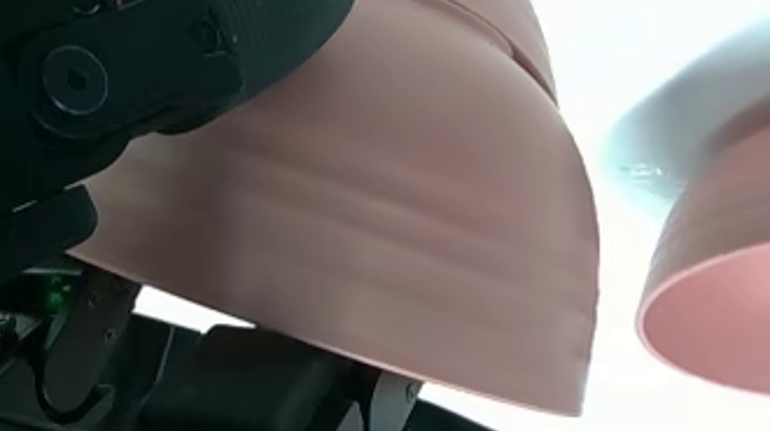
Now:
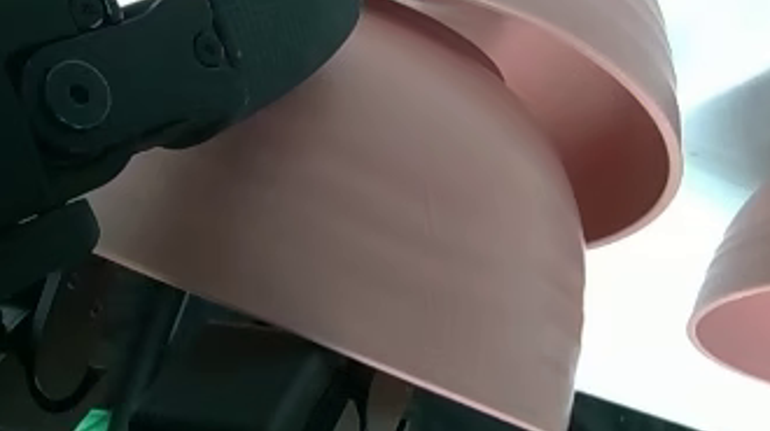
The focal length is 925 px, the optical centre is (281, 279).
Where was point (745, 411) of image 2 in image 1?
out of view
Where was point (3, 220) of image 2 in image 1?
on the gripper
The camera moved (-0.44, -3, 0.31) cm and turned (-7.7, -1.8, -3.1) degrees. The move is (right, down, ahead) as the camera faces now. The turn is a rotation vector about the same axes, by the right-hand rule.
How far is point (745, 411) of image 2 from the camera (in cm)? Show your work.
In image 1: out of view, so can't triangulate
Depth ≈ 53.1 cm
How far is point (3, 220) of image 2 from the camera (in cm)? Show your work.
In image 1: it moves with the camera, so can't triangulate
Depth ≈ 9.5 cm
